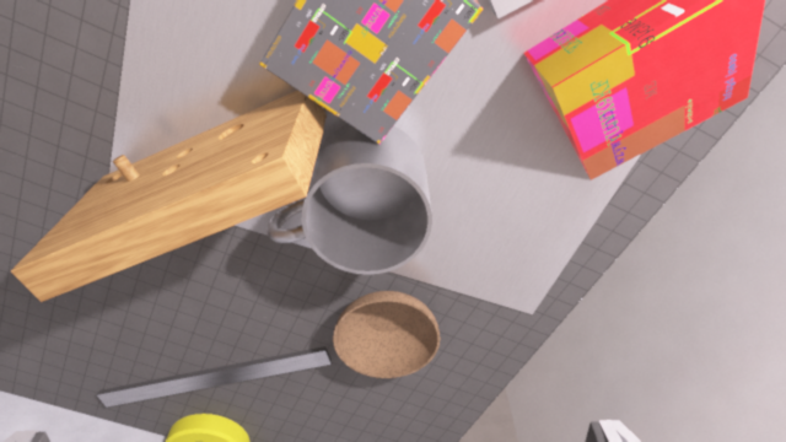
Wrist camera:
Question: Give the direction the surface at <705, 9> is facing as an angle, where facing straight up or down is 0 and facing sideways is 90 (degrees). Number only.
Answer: 33

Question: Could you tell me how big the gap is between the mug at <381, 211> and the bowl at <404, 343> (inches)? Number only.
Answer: 2.4

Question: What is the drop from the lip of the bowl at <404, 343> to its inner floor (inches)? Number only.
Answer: 1.3

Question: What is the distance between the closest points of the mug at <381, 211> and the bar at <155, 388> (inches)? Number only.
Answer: 6.1

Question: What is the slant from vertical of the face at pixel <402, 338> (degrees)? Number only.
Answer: 58

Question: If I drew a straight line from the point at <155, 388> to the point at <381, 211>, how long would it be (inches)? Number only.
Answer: 12.5

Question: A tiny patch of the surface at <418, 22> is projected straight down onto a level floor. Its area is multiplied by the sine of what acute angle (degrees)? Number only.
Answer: 90

